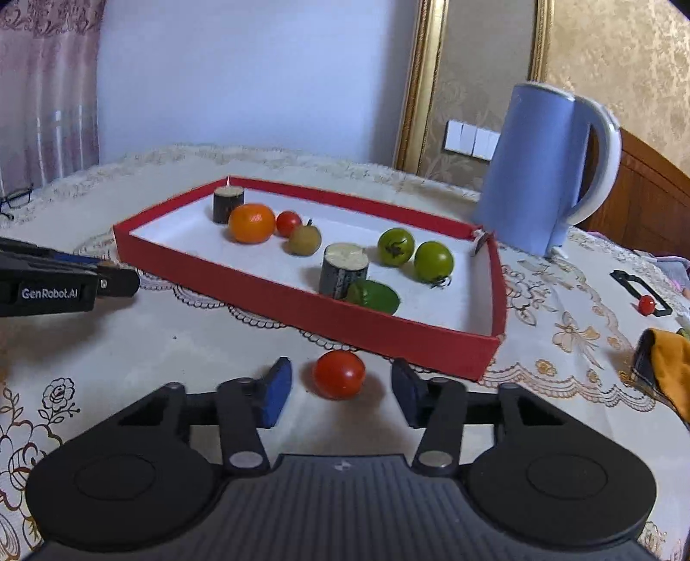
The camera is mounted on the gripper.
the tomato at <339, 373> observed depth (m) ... 0.157
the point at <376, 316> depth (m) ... 0.176
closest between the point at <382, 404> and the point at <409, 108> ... point at <382, 404>
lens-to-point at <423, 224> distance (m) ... 0.333
